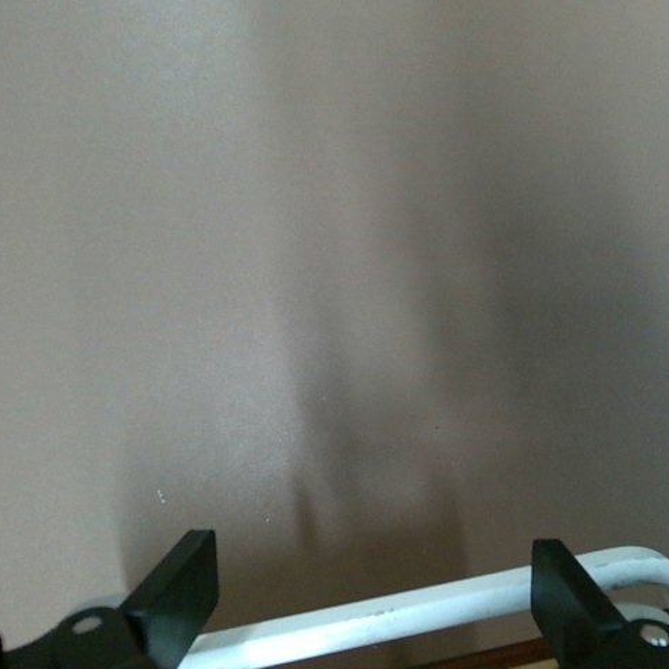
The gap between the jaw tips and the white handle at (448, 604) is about 1 inch.
